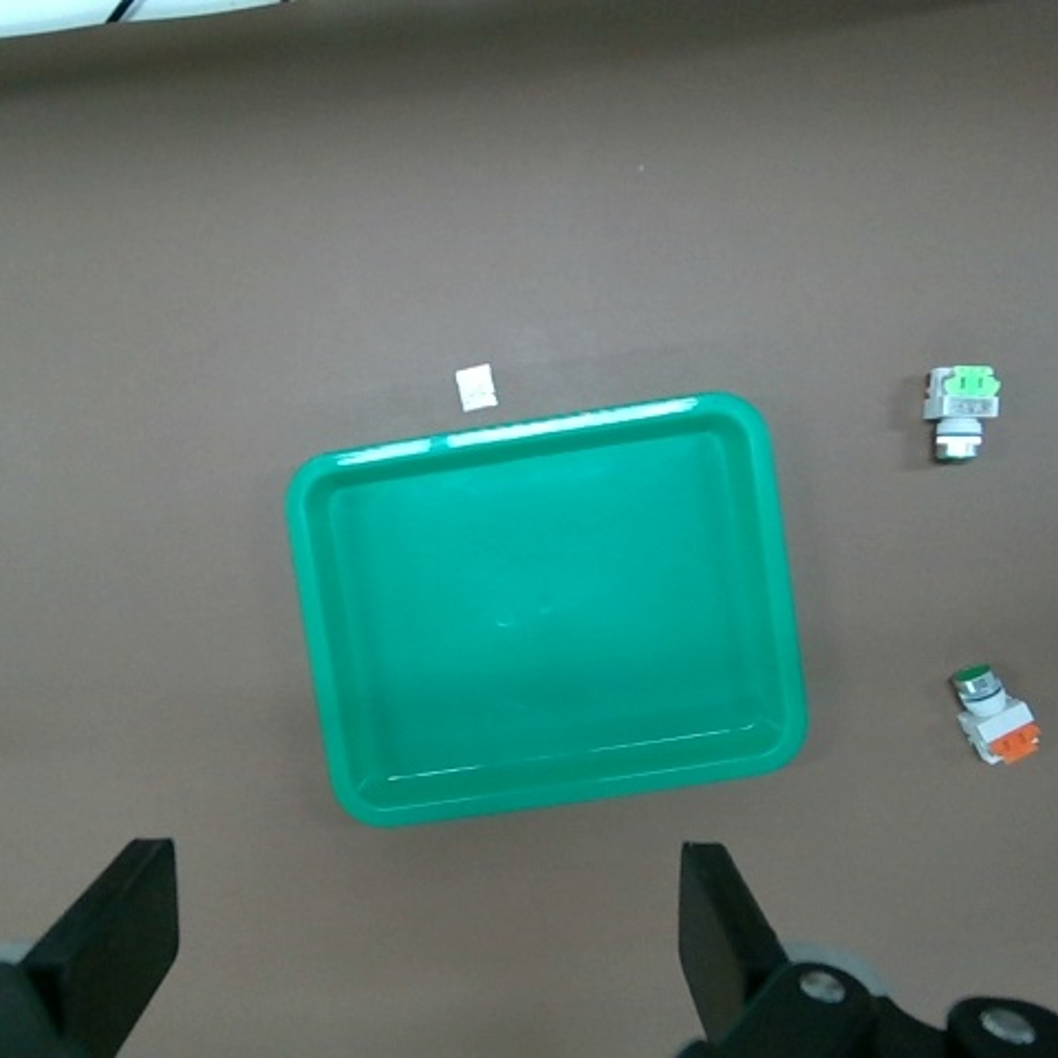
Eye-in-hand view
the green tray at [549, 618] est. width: 13.1 in
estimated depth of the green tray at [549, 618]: 24.3 in
